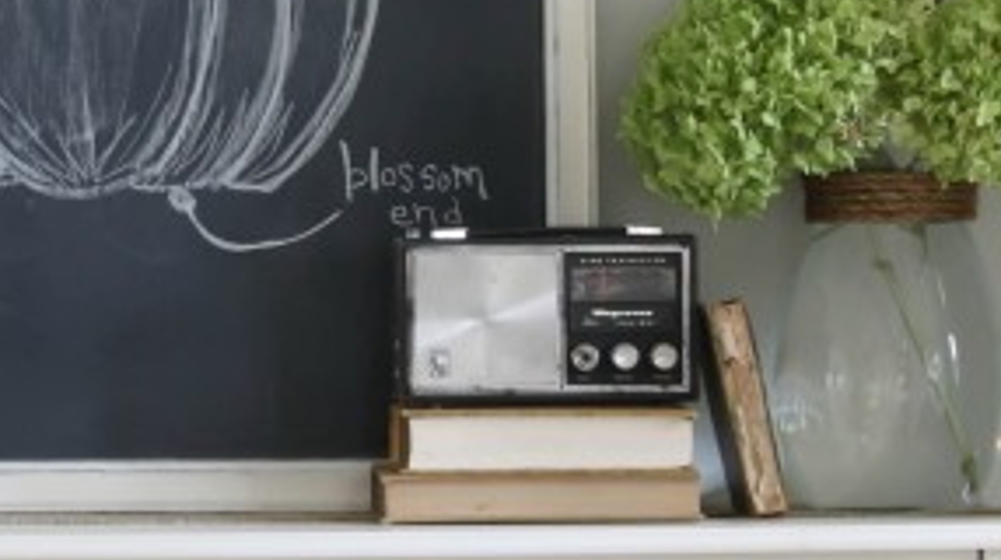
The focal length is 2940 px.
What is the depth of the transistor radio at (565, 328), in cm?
234.6
